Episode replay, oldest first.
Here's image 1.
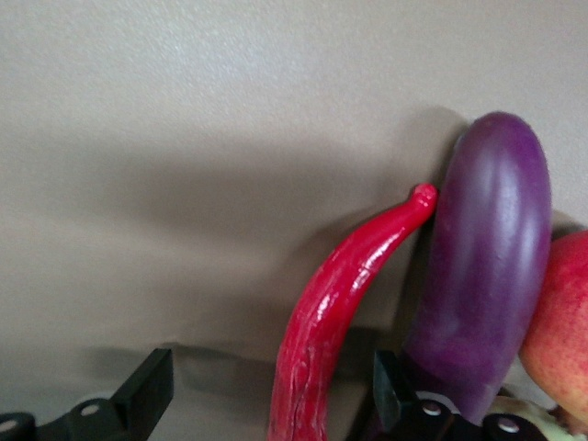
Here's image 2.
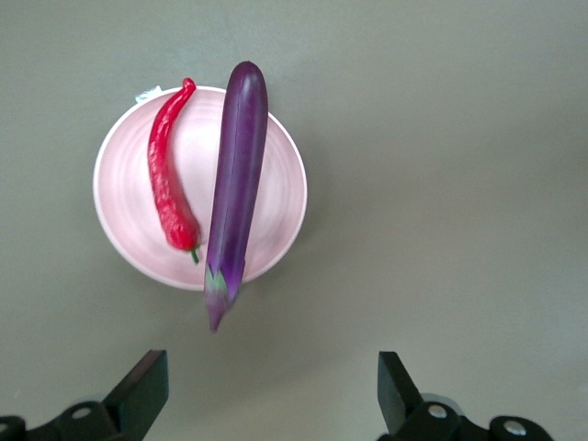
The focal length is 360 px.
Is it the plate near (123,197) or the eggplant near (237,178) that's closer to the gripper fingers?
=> The eggplant.
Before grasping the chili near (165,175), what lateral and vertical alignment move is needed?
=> 0.110 m to the left; 0.093 m up.
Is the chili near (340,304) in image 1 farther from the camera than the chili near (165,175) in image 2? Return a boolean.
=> False
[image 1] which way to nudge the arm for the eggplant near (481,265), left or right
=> Right.
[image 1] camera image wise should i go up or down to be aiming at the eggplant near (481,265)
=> Up.
